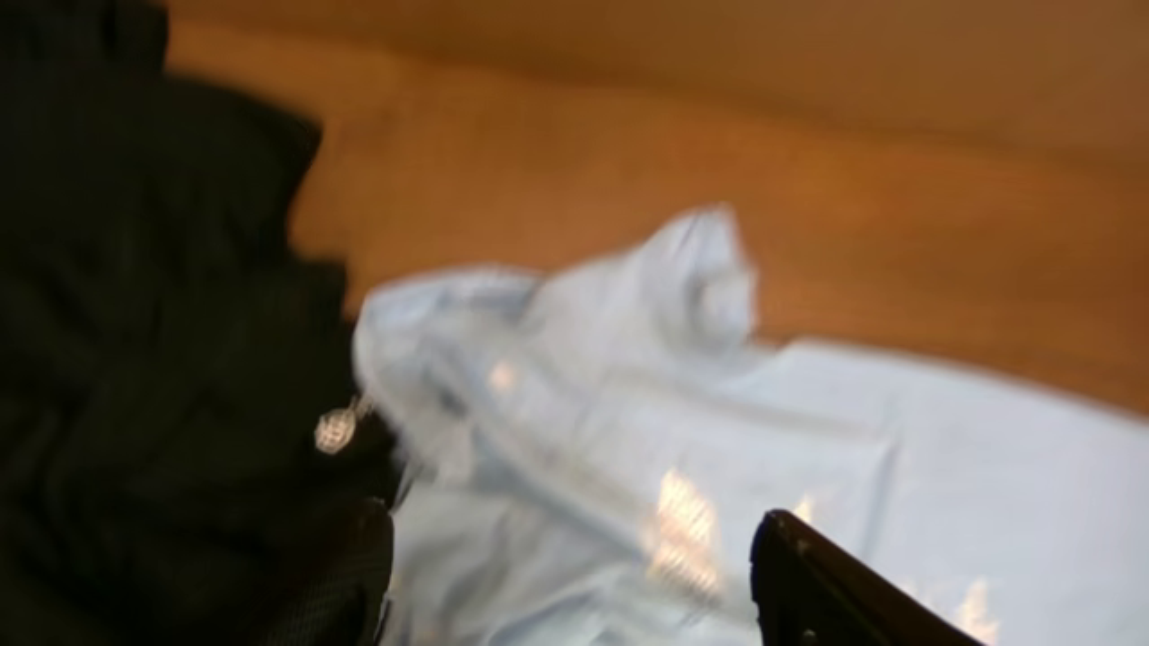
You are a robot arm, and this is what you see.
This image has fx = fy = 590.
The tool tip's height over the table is 0.259 metres.
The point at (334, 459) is 0.035 metres above the table.
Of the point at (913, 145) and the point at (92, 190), the point at (913, 145) is lower.
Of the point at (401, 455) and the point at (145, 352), the point at (401, 455) is lower.
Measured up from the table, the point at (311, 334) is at 0.038 metres.
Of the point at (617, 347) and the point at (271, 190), the point at (617, 347) is lower.
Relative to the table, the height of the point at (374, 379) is 0.025 metres.
